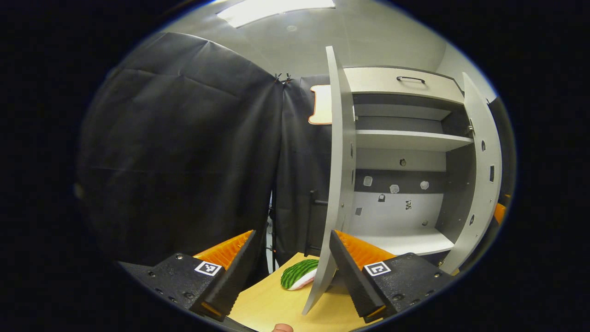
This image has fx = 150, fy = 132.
Taking point column 199, row 250 as the reference, the cabinet near column 405, row 152 is farther away by 13.8 centimetres.
Relative to the camera, the green-striped coaster near column 299, row 273 sits at a depth of 45.7 centimetres.
The distance between the lens and point column 395, row 125 is 52.8 centimetres.
Along the camera's viewing axis, point column 266, row 151 is 69.4 centimetres out.
Point column 380, row 242 appears at a camera distance of 42.7 centimetres.
